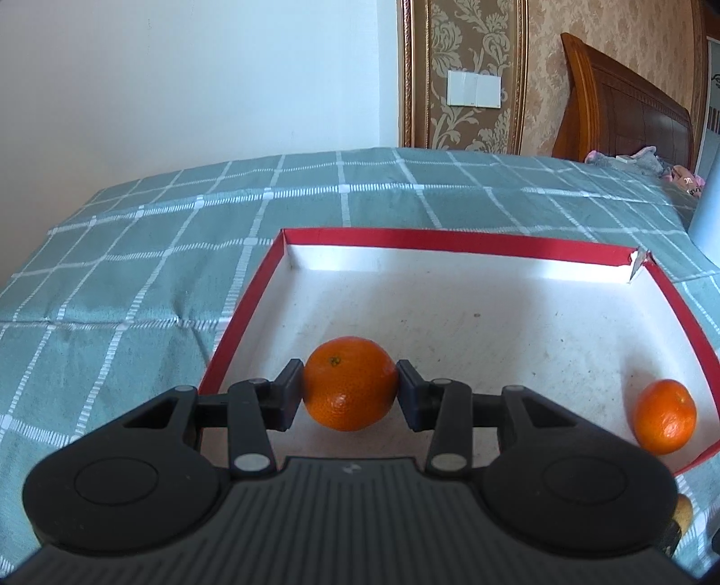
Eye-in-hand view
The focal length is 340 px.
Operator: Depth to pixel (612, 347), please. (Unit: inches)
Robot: 7.1 inches.
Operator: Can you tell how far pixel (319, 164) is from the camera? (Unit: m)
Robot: 0.470 metres.
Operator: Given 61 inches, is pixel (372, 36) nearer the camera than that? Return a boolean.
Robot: True
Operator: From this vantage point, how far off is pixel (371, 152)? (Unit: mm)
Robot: 502 millimetres.
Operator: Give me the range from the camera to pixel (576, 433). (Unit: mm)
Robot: 59 millimetres.
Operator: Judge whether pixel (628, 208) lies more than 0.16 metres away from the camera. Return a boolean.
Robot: True
